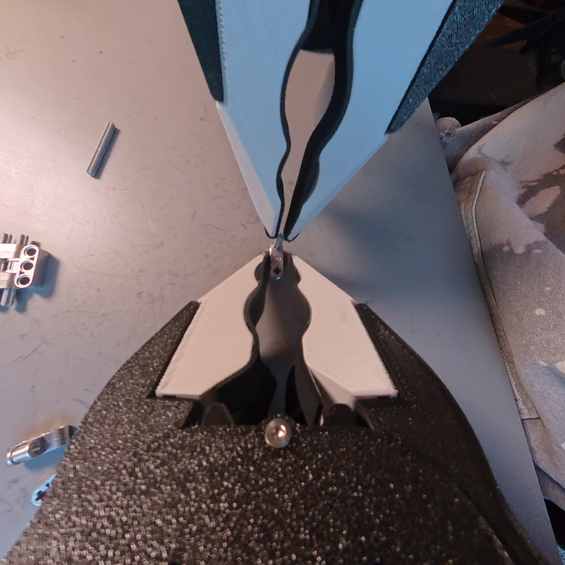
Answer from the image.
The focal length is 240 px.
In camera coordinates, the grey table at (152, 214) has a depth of 15.1 cm.
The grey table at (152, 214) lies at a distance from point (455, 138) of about 28.4 cm.
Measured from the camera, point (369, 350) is 7.6 cm away.
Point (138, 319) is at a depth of 13.5 cm.
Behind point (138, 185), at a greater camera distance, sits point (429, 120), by 5.0 cm.
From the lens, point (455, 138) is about 23.3 cm away.
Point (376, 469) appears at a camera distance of 4.7 cm.
